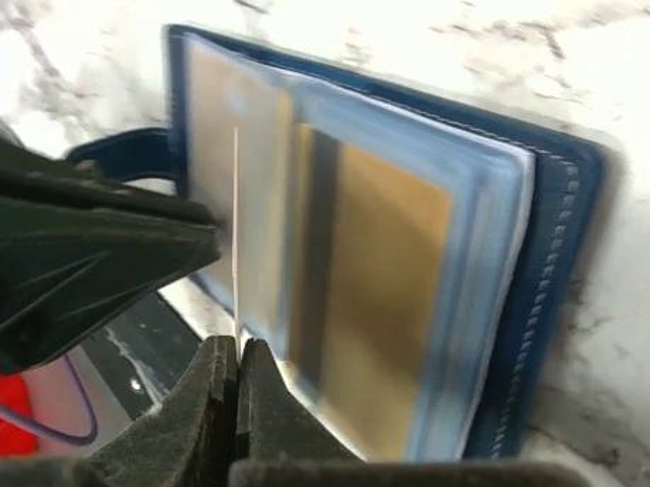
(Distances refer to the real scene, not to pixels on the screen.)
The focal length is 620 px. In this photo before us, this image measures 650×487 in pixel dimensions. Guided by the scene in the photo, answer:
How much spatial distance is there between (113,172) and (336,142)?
0.386ft

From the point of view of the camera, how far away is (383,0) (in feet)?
0.47

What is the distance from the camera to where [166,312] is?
0.30 metres

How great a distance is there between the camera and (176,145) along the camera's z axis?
0.745 ft

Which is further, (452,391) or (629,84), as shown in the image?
(452,391)

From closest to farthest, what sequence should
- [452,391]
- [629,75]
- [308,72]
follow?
[629,75], [452,391], [308,72]

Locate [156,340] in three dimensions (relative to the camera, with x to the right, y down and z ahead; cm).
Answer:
(-9.1, 5.2, 32.2)

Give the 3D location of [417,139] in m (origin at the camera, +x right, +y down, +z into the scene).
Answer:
(0.019, -0.021, 0.131)

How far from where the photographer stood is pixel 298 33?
0.17 meters

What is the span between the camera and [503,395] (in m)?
0.14

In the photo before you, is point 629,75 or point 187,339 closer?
point 629,75

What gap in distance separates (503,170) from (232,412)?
0.07 meters

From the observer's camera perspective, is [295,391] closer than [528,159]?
No

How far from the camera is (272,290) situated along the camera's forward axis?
0.20m

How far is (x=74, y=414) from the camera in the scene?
0.54 metres

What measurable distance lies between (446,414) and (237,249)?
0.309 feet

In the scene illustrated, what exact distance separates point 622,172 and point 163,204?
0.14 metres

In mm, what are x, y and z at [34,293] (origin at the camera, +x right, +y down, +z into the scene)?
(-92, 16, 185)

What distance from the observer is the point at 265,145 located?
0.584 ft

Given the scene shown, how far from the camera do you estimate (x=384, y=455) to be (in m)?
0.17

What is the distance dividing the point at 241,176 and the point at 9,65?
303 millimetres

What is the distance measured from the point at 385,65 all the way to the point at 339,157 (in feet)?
0.08

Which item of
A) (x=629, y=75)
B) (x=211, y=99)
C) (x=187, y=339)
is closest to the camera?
(x=629, y=75)
